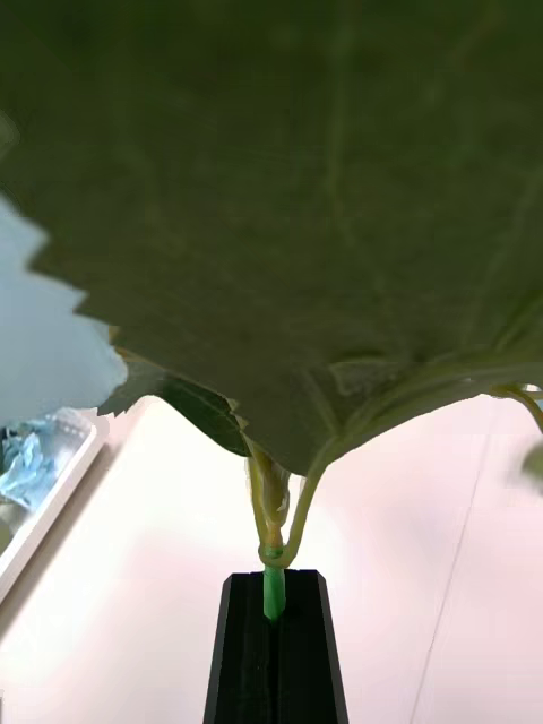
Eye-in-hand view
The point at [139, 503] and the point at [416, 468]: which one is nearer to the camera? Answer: Should be the point at [416, 468].
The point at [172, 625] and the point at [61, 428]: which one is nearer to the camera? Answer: Should be the point at [172, 625].
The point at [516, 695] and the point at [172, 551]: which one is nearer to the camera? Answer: Should be the point at [516, 695].
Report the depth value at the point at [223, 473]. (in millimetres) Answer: That's 483 mm.
